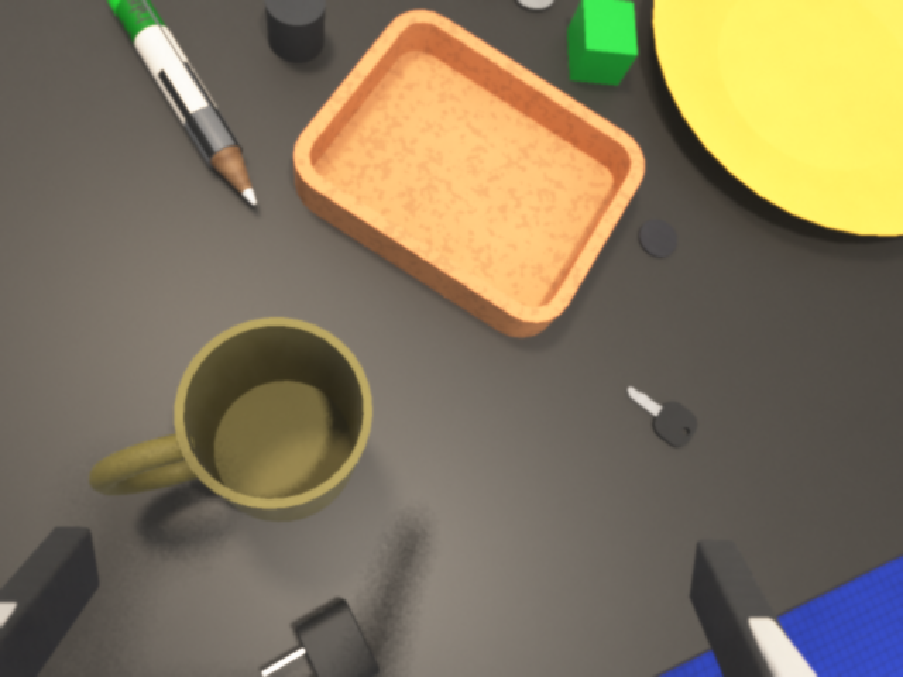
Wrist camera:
**Question:** Say the depth of the block @ (601, 41). In mm, please.
**Answer:** 404

**Question:** What tool-frame translation puts the tip on the tray @ (467, 172) in mm?
**Answer:** right by 14, then up by 25, then forward by 294

**Question:** Where along the depth axis is the mug @ (258, 423), counting from the camera in mm?
**Answer:** 343

**Question:** With respect to the gripper, is the mug @ (258, 423) located on the left or on the right?
**Answer:** left

